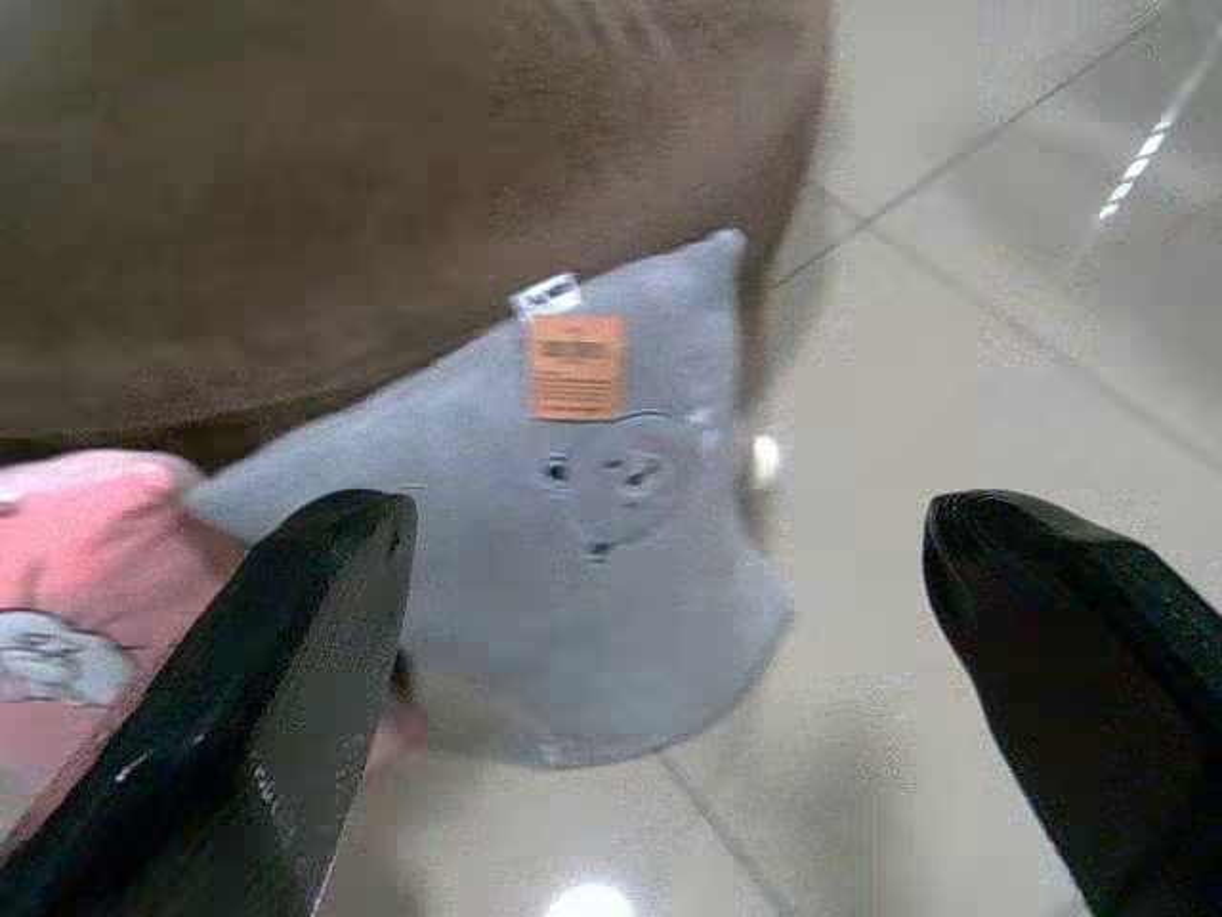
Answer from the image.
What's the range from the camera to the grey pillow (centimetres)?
Looks like 39.0 cm.
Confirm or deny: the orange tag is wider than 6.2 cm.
No
